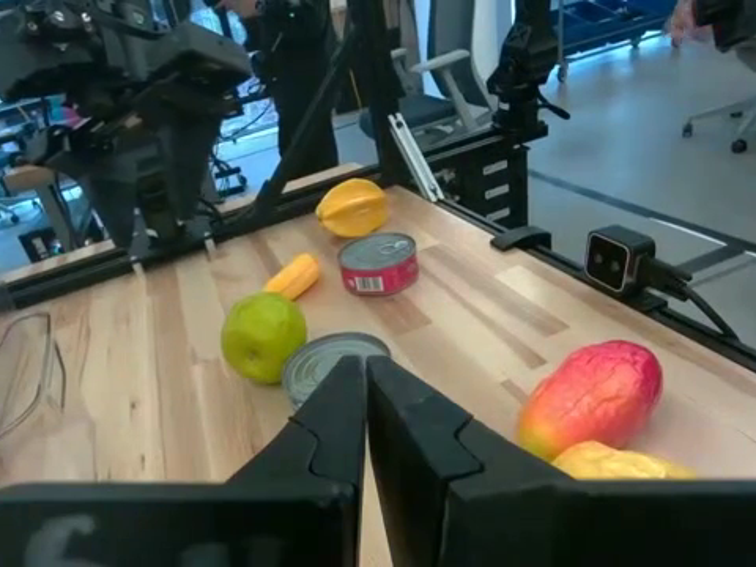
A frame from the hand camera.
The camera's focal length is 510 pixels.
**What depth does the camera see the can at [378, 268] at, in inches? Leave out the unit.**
20.2

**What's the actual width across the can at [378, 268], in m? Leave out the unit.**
0.079

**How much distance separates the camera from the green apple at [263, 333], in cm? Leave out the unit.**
40.9

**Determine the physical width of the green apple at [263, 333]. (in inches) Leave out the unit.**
2.4

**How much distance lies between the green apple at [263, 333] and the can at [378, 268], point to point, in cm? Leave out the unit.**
15.7

